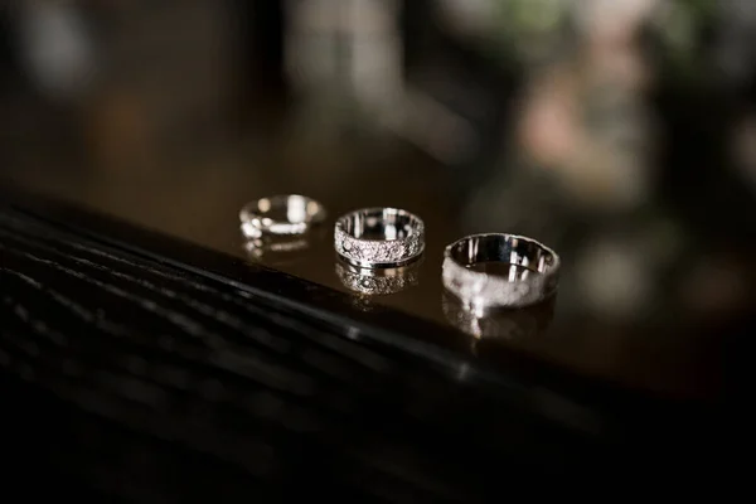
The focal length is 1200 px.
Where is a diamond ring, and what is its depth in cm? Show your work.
Location: (379, 237)
Endpoints: (334, 237), (423, 237)
Size in pixels = 423 - 334 = 89 px
Real size ≈ 1.8 cm
Distance = focal length × real size / size in pixels = 1200 × 1.8 / 89 = 24.3 cm
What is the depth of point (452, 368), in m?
0.21
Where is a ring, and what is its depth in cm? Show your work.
Location: (502, 260)
Endpoints: (442, 267), (558, 274)
Size in pixels = √((558 - 442)² + (274 - 267)²) = 116 px
Real size ≈ 2.3 cm
Distance = focal length × real size / size in pixels = 1200 × 2.3 / 116 = 23.8 cm
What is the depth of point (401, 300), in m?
0.23
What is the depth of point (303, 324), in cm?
21.8
